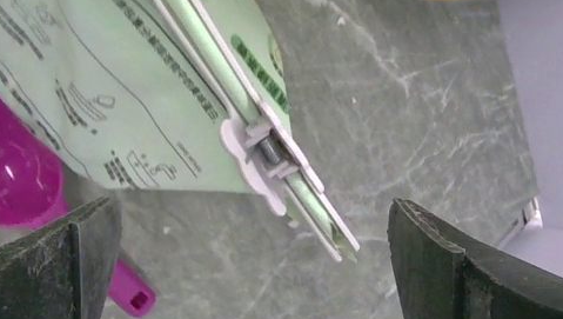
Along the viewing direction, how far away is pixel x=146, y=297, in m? 0.362 m
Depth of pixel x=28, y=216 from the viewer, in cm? 29.6 cm
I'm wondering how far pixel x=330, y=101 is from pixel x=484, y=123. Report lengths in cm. 25.3 cm
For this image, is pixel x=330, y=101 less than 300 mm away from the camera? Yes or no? No
